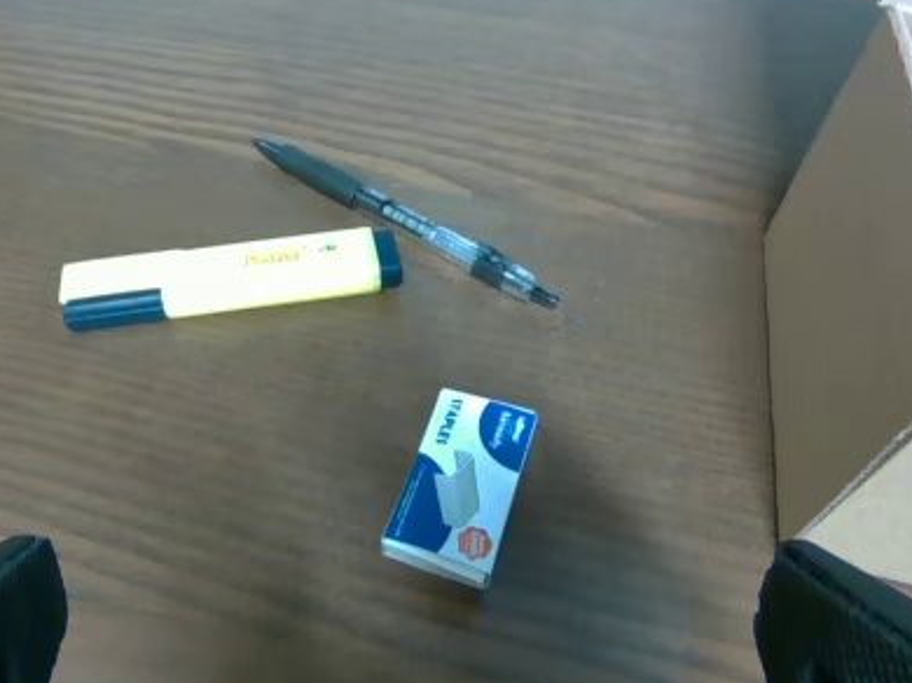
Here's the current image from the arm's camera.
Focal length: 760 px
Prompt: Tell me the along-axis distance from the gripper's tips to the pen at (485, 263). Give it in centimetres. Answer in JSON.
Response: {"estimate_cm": 18.8}

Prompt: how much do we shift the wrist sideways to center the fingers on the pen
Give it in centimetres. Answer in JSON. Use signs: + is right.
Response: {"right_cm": 3.0}

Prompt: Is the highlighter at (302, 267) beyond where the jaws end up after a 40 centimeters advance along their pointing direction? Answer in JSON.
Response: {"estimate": false}

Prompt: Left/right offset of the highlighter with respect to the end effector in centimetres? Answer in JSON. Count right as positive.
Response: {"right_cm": -3.6}

